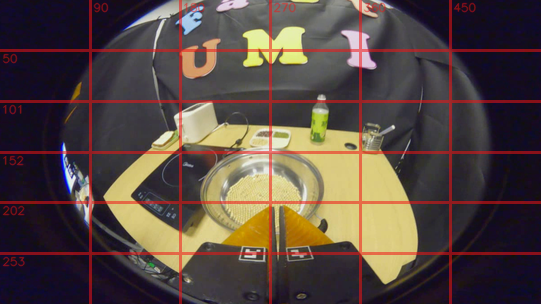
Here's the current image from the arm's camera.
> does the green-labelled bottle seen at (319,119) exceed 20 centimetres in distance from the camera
yes
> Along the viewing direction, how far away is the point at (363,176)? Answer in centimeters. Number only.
38.1
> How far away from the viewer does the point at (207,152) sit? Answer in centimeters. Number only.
49.2
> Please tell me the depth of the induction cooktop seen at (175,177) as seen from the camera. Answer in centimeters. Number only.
37.7
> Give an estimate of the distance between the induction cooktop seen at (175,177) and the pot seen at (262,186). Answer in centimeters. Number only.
28.0
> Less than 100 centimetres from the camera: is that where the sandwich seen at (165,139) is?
yes
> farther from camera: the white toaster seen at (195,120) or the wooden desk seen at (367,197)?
white toaster
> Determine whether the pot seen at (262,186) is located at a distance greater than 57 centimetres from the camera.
no
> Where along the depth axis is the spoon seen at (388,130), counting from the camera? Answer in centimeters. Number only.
38.1
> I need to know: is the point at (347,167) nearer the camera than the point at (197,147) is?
yes
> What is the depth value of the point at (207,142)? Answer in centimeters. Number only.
64.9
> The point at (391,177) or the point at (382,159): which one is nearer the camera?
point at (391,177)
